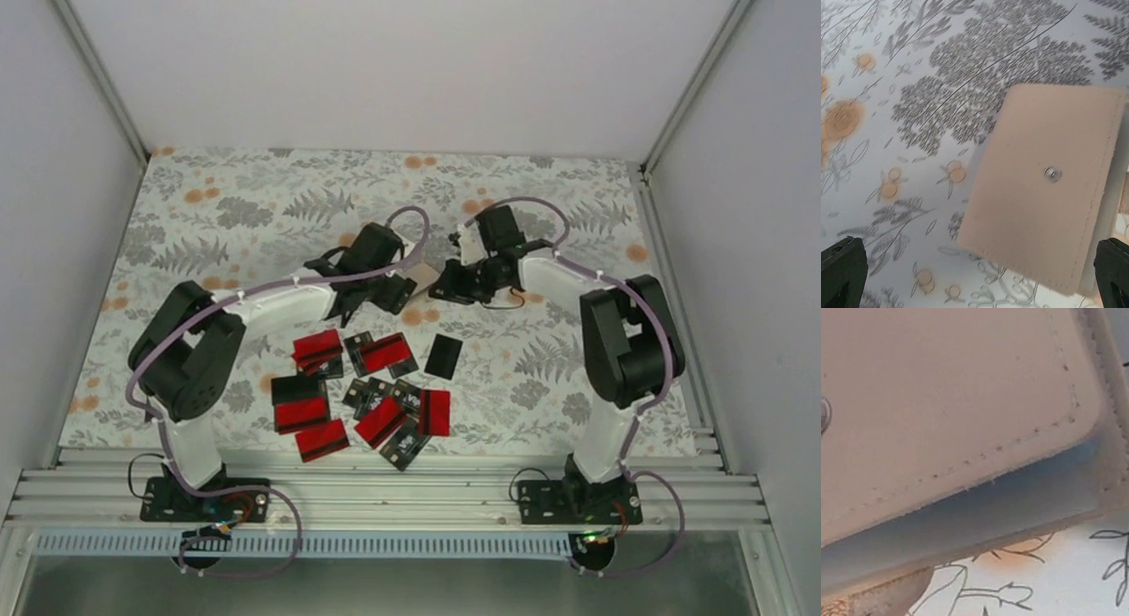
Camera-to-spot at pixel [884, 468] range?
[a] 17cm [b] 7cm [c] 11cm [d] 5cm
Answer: c
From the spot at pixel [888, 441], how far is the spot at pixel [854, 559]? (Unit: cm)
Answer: 3cm.
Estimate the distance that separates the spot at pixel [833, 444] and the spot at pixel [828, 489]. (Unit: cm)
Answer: 1cm.
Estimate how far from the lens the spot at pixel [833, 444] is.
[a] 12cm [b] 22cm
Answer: a
